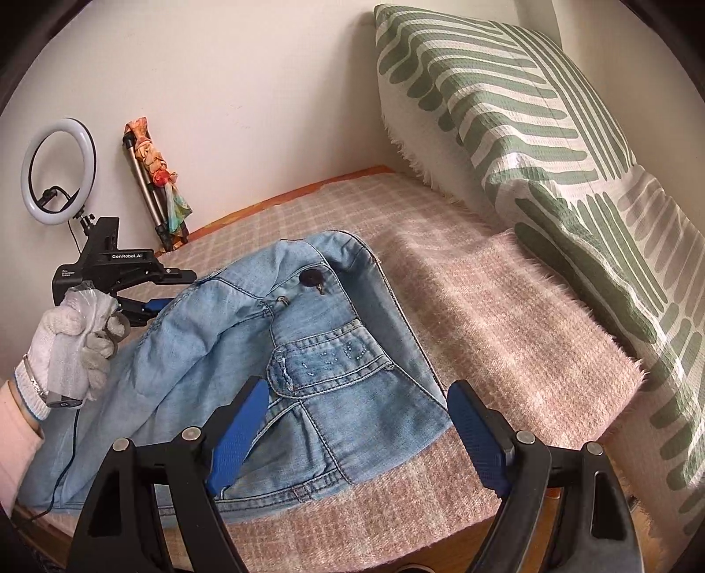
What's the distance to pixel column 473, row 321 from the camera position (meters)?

0.210 meters

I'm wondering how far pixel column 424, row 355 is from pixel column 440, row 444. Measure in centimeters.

6.8 centimeters

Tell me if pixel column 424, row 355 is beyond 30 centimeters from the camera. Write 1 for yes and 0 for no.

0

